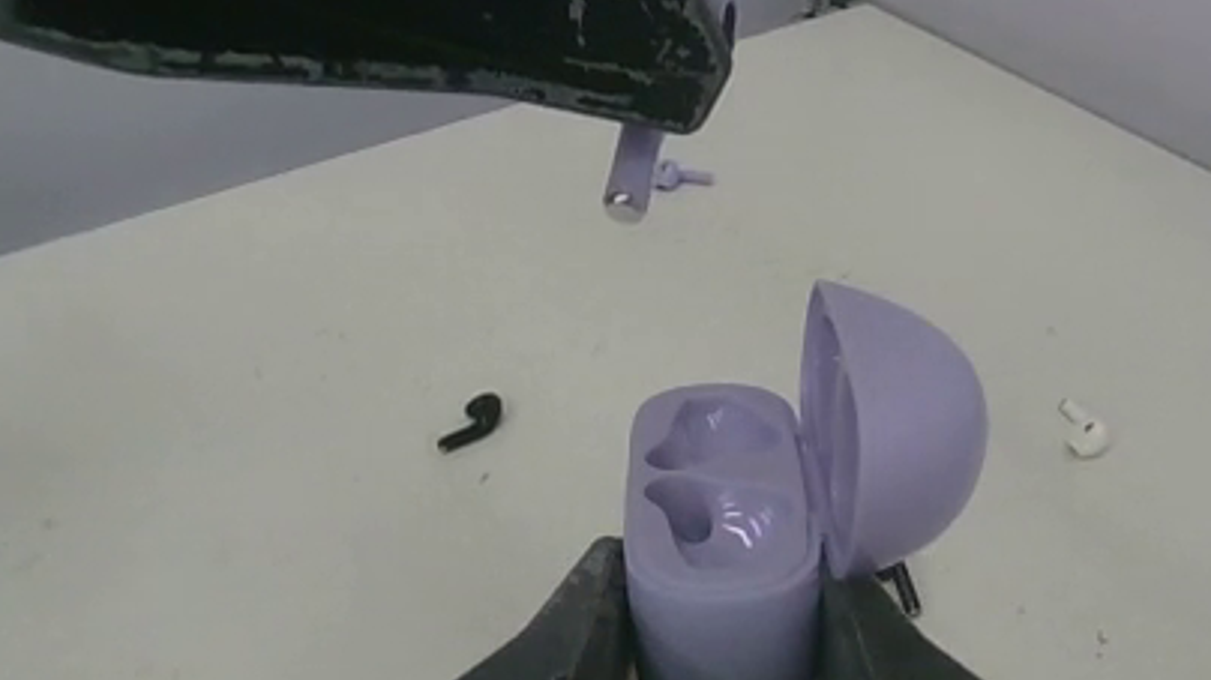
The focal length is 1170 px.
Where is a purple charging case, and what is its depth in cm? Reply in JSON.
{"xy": [750, 489], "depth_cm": 12.7}
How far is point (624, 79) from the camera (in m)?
0.14
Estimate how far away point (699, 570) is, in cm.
11.5
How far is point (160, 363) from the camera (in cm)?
51.4
